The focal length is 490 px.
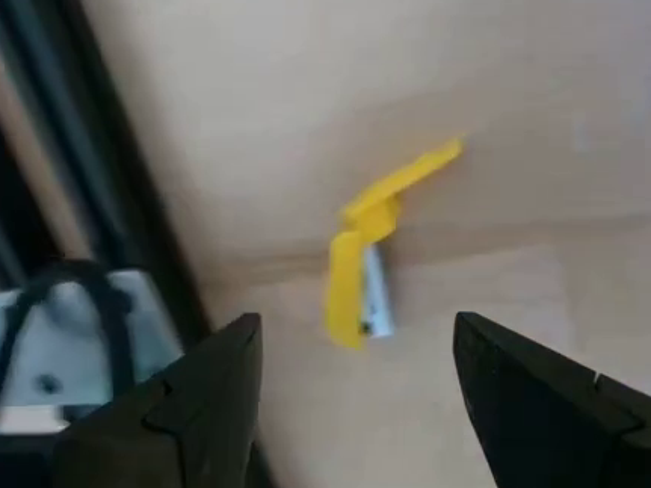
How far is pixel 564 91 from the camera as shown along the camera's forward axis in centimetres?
11.8

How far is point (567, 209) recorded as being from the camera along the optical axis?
12.9 cm

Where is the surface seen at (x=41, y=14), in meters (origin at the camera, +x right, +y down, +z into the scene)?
(-0.078, -0.063, 0.131)

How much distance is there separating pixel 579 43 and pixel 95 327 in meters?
0.160

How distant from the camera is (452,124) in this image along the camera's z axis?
128 mm

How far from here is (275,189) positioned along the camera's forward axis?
0.150 metres

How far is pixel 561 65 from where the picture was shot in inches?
4.56

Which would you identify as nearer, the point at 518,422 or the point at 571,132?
the point at 518,422

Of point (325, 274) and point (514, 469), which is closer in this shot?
point (514, 469)

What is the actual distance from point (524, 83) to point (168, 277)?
4.76 inches

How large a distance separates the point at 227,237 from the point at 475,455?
0.114 metres

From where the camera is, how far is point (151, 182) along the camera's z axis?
0.160 meters

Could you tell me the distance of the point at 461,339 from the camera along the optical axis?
0.341ft

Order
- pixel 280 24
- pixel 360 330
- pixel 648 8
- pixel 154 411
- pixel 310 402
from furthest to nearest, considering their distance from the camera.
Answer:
pixel 310 402 → pixel 360 330 → pixel 280 24 → pixel 648 8 → pixel 154 411

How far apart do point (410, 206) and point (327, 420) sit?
93mm

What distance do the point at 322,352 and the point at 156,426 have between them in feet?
0.380

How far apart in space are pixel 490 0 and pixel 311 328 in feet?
0.363

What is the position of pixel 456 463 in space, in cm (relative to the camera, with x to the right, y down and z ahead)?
(4.7, 7.8, 17.6)

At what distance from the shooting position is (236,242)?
0.163 meters

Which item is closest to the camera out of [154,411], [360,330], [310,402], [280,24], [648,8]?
[154,411]

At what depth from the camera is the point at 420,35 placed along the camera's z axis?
12.1 cm

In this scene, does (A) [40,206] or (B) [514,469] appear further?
(A) [40,206]

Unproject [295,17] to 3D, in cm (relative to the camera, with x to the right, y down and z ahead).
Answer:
(-0.8, -5.9, 12.7)
